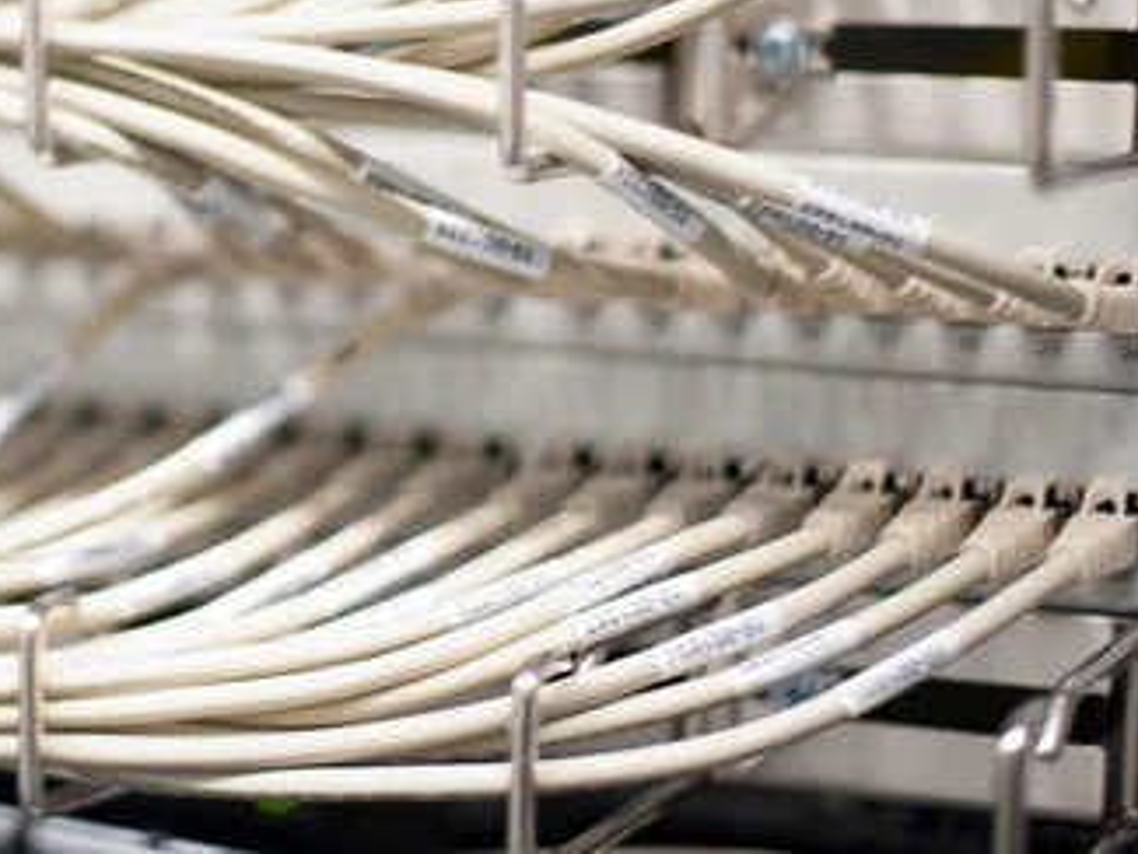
camera depth of the surface at <782, 439> = 28.1 inches.
depth reading for the white cable label @ <845, 222> = 24.2 inches.
the surface at <989, 372> distance from viewpoint = 27.3 inches.
